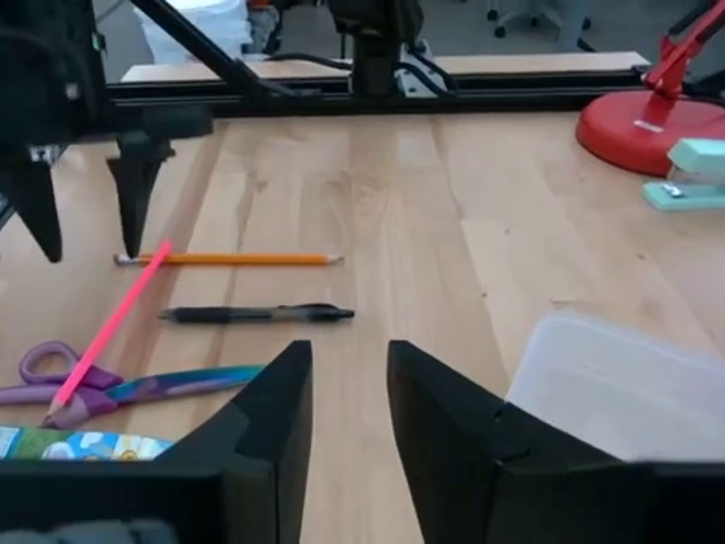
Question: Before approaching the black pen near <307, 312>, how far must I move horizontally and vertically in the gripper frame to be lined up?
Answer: left: 0.006 meters and down: 0.091 meters

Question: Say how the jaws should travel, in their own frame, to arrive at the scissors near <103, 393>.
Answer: left: 0.134 meters, down: 0.120 meters and forward: 0.162 meters

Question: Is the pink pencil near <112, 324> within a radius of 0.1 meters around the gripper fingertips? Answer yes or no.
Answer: no

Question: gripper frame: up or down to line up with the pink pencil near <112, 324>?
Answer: down

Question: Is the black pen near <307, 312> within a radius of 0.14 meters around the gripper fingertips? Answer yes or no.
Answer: no

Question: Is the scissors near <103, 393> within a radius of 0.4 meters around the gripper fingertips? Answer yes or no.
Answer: yes

